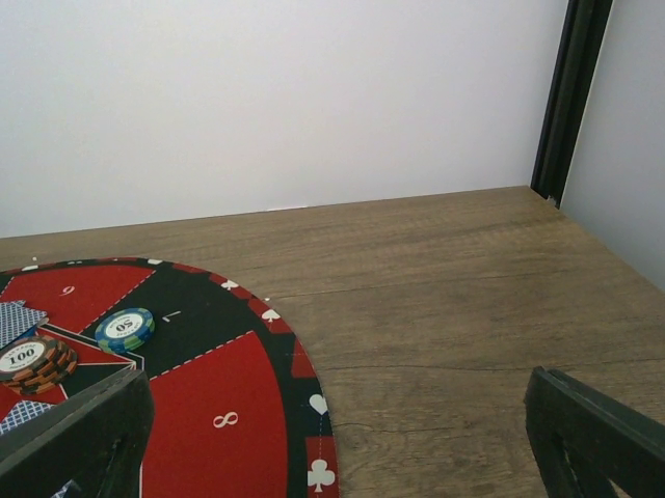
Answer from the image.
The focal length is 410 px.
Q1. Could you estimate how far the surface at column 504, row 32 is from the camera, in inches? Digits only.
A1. 16.7

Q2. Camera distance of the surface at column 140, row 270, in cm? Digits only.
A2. 37.8

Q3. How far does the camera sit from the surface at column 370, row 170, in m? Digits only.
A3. 0.493

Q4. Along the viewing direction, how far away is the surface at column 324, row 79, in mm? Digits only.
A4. 430

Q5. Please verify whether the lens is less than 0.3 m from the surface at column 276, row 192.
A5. no

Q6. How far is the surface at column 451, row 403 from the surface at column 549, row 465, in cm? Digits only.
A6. 15.7

